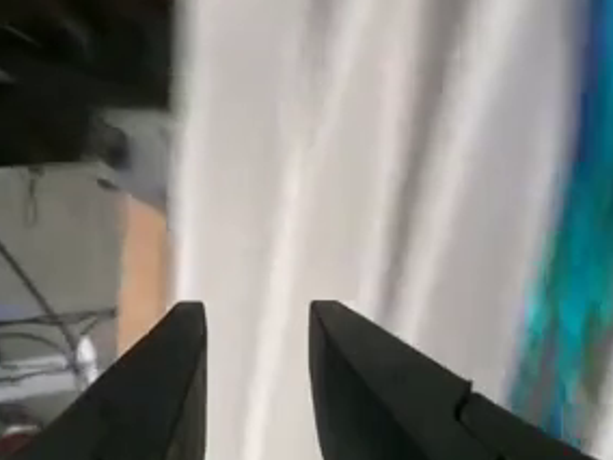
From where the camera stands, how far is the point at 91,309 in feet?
9.703

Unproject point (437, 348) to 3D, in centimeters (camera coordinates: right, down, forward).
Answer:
(4.1, 3.8, 23.3)

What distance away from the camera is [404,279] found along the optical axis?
0.244 meters

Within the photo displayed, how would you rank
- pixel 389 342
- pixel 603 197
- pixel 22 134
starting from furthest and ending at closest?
pixel 22 134
pixel 603 197
pixel 389 342

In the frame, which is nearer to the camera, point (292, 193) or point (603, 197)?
point (603, 197)

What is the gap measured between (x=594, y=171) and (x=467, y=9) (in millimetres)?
63

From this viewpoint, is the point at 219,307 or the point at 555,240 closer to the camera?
the point at 555,240

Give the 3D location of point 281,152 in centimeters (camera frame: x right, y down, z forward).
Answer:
(-1.1, -3.3, 29.5)

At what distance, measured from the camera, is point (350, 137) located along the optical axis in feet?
0.844

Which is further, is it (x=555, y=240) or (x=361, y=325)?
(x=555, y=240)

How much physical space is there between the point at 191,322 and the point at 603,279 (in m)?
0.127

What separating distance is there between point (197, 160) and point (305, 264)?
0.059 m

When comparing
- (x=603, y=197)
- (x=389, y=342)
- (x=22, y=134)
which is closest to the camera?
(x=389, y=342)

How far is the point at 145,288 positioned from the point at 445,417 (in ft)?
1.256

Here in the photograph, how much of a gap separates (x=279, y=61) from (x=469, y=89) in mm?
105

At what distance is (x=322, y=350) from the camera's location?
99mm

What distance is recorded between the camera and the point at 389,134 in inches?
9.67

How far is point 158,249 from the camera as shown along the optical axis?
414 millimetres

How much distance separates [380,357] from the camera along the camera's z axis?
8.5 centimetres

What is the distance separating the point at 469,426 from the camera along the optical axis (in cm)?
6.9

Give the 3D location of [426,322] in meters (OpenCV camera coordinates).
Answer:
(0.038, 0.030, 0.237)

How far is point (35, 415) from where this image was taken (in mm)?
3504

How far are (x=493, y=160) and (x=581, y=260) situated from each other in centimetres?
3.7
